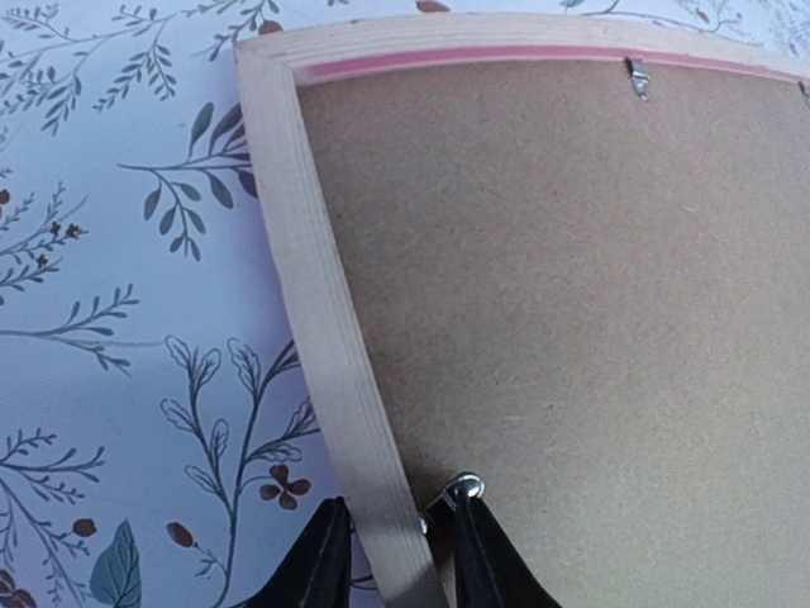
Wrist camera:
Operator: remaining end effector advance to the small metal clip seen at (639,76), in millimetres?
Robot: 85 millimetres.
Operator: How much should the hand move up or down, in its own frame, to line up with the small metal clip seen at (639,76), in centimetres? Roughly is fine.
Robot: Up by 11 centimetres.
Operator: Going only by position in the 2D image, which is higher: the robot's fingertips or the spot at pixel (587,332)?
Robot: The spot at pixel (587,332).
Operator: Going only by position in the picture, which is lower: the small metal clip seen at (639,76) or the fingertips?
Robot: The fingertips.
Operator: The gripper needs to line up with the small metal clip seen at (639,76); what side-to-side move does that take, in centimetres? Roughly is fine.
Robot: Right by 9 centimetres.
